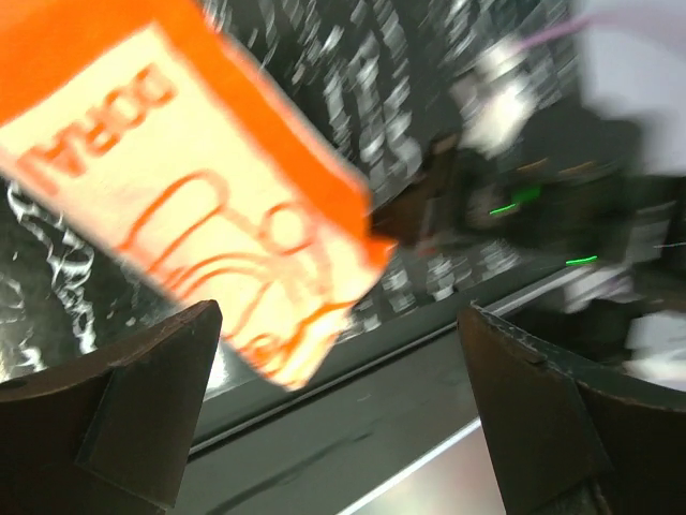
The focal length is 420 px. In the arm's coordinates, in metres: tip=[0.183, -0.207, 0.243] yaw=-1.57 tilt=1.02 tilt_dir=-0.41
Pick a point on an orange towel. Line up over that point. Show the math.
Orange towel: pixel (146, 129)
Going straight down, the gripper lands at: (198, 293)
Error right in the image ~ -0.038 m
Error up in the image ~ 0.119 m
Image right, in the arm's axes = (cos(yaw), sin(yaw)) = (cos(-1.57), sin(-1.57)) = (0.001, -1.000)
Image up, in the arm's axes = (-sin(yaw), cos(yaw)) = (1.000, 0.001)
Move = error right * image right + error up * image up = -0.038 * (0.001, -1.000) + 0.119 * (1.000, 0.001) = (0.119, 0.038) m
Target = tip + move = (0.183, -0.207) + (0.119, 0.038) = (0.302, -0.169) m
Distance to move = sqrt(0.119**2 + 0.038**2) = 0.125 m
Lined up before moving (within 0.02 m)? 0.125 >= 0.02, so no
